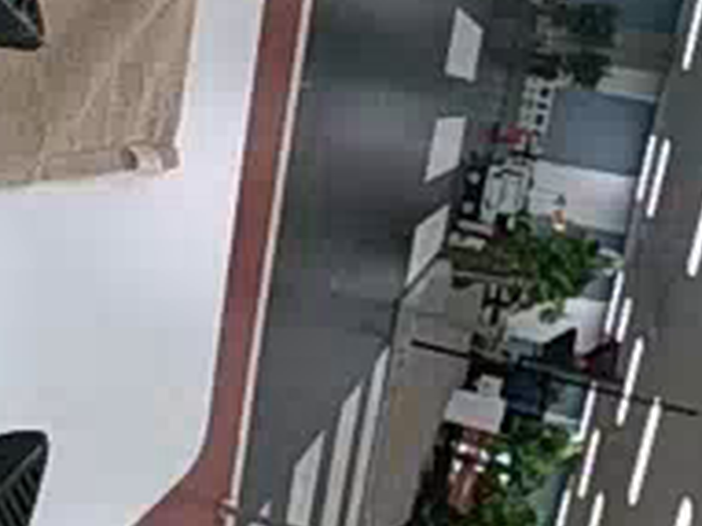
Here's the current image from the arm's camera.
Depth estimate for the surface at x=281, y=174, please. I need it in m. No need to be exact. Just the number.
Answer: 3.29
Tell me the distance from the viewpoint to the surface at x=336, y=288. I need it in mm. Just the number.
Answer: 4644
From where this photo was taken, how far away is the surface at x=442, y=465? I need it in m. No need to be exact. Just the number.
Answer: 12.64
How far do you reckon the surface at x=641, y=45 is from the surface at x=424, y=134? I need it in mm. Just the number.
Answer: 9305
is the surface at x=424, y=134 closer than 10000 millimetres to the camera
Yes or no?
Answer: Yes.
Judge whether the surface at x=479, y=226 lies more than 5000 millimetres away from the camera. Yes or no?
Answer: Yes.
